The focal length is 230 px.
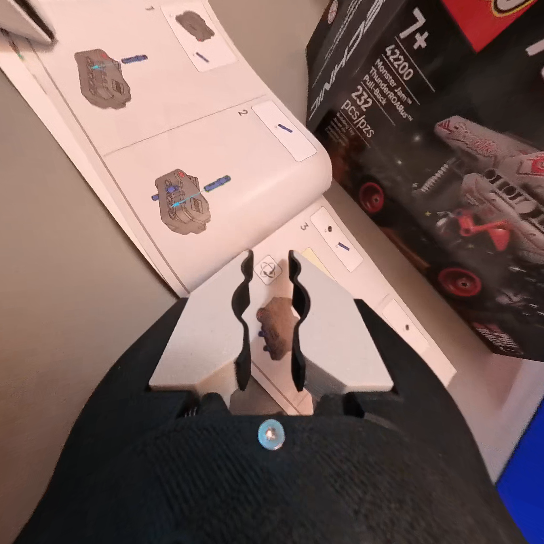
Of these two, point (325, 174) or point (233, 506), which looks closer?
point (233, 506)

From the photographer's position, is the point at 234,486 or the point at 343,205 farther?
the point at 343,205

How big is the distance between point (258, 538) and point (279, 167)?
16.3cm

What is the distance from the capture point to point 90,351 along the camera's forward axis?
0.416ft

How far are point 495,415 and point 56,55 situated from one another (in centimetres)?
43.1

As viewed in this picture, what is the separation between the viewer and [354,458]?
46mm

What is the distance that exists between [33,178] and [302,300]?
0.160m

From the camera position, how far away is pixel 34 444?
4.54 inches

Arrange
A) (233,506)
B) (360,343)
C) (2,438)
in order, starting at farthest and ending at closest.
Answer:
1. (2,438)
2. (360,343)
3. (233,506)

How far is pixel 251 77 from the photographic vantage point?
0.576ft

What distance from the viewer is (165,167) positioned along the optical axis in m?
0.146

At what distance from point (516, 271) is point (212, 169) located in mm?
205

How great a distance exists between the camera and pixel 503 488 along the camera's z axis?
0.200 m

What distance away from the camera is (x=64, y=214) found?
130 mm

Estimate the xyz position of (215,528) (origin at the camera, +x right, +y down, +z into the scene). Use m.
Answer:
(-0.009, 0.042, 0.038)

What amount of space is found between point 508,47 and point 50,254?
0.225m

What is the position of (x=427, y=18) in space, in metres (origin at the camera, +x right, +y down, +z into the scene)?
(0.063, -0.104, 0.095)

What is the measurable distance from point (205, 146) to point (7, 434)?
188 millimetres

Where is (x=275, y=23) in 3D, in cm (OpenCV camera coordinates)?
(0.3, -20.1, 18.8)

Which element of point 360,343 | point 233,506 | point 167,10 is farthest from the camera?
point 167,10

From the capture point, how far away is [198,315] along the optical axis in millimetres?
85

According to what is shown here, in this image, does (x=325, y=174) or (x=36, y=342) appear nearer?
(x=36, y=342)

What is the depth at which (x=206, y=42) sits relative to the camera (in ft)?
0.550
